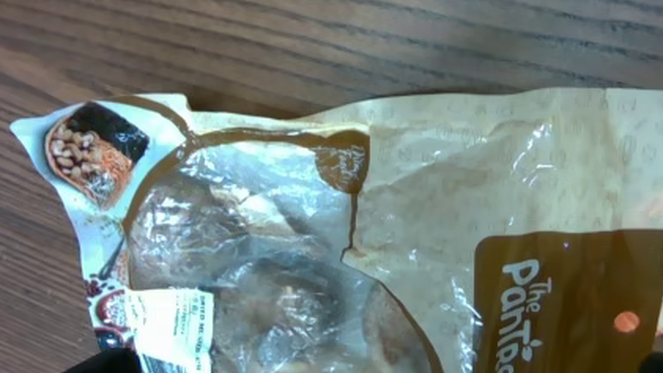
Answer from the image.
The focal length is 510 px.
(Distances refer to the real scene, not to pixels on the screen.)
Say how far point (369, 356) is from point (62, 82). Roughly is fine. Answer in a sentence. My estimate is 17 cm.
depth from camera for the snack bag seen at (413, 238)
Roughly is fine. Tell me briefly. Depth: 16 cm.
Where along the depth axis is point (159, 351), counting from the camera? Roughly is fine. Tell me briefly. Around 21 cm.
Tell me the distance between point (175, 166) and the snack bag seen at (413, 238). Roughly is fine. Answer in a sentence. The distance is about 9 cm.
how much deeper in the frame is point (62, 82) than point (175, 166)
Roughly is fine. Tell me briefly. Looks like 3 cm.
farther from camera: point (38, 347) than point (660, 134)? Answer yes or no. yes
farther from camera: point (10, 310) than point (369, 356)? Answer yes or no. yes
